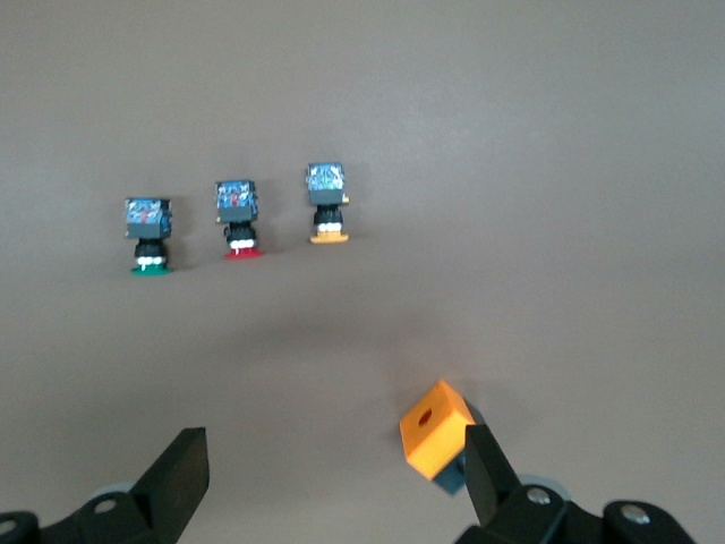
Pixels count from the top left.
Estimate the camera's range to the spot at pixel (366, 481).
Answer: Close to 51.9 cm.
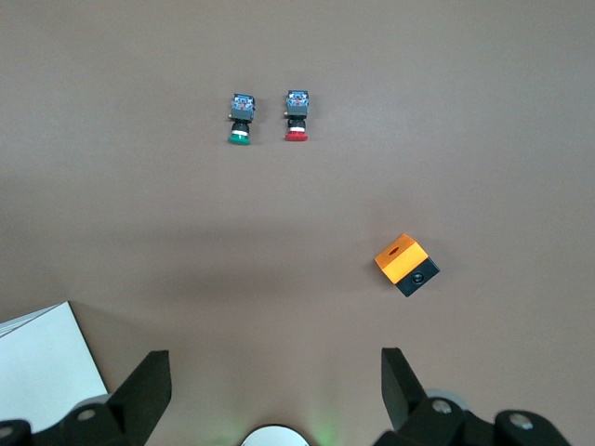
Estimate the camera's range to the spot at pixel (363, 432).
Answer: Close to 71.8 cm.
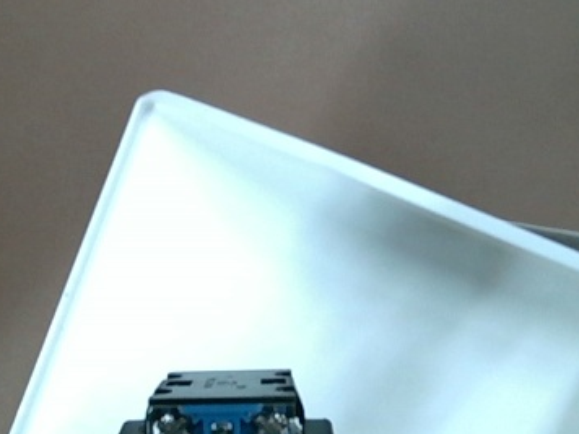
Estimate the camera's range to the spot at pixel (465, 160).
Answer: Close to 44.8 cm.
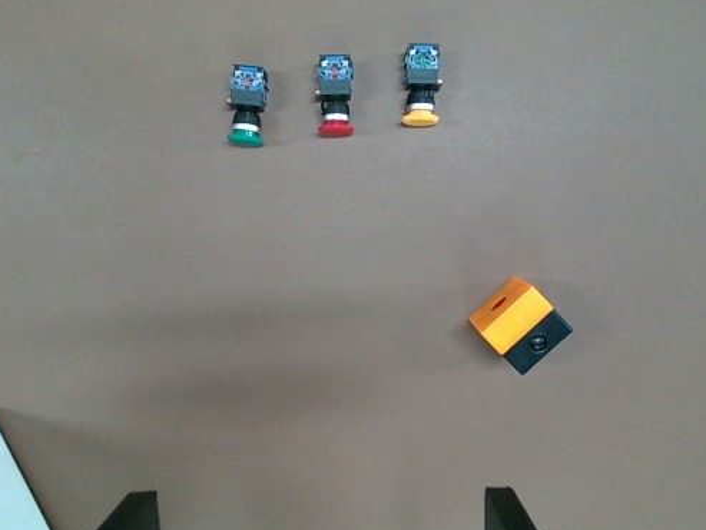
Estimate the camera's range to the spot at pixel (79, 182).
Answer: Close to 63.2 cm.
